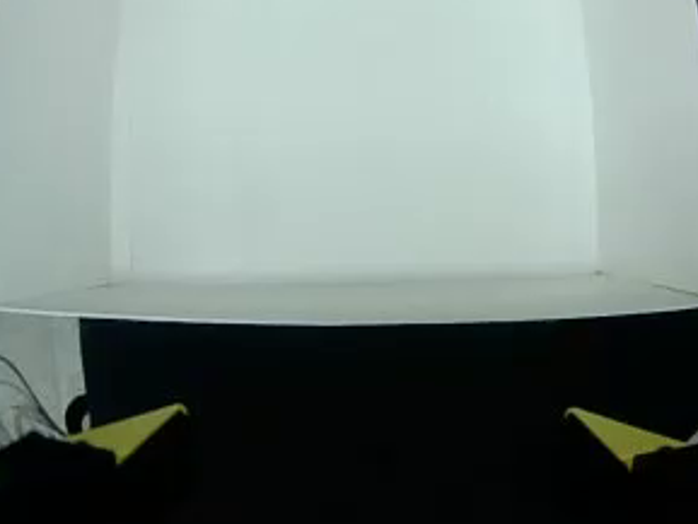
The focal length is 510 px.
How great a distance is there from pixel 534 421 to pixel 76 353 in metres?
1.21

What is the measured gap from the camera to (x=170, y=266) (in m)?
0.36

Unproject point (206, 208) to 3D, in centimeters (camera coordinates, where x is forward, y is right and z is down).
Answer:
(35.5, -10.2, -3.8)

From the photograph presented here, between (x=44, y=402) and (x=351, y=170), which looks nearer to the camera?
(x=351, y=170)

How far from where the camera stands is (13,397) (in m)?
1.22

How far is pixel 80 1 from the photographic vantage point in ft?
0.96

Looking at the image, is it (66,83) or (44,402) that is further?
(44,402)

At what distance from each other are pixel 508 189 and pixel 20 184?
318mm

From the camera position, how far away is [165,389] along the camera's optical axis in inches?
14.47

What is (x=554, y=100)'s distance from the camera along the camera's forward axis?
335 mm

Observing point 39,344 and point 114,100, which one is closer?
point 114,100

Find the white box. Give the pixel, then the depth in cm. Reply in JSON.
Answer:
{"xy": [346, 71], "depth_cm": 34.2}

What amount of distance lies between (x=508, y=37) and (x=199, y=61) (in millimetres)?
229

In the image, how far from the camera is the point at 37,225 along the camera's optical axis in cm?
26.9

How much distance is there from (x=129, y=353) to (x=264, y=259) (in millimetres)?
135

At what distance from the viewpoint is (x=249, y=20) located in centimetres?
34.3

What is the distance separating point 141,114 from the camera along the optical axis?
1.158 ft

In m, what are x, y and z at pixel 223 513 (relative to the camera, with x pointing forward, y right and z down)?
(0.372, -0.104, 0.206)
